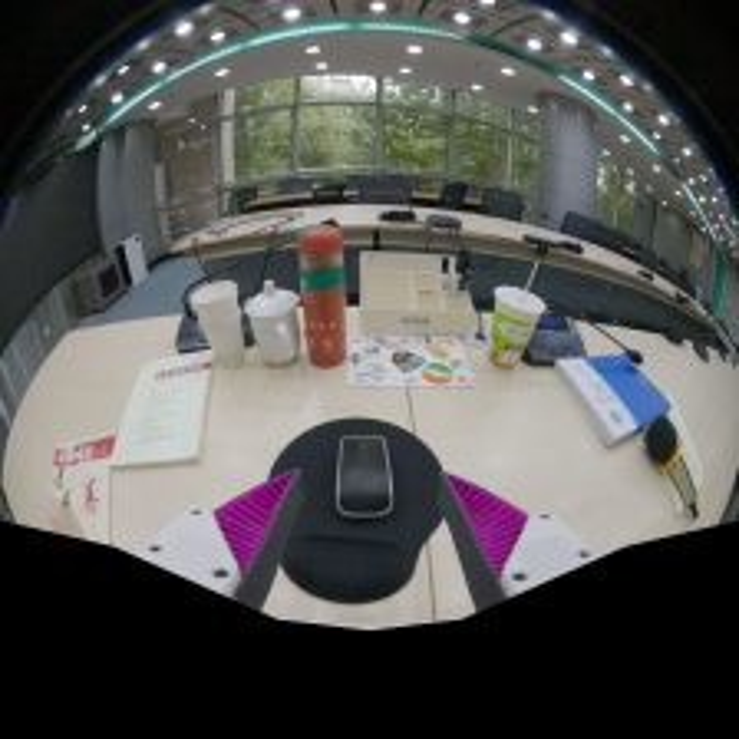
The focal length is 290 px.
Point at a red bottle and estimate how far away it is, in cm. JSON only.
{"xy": [318, 249], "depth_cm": 36.3}
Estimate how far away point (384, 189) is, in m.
2.202
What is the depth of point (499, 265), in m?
1.811
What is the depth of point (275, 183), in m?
3.936
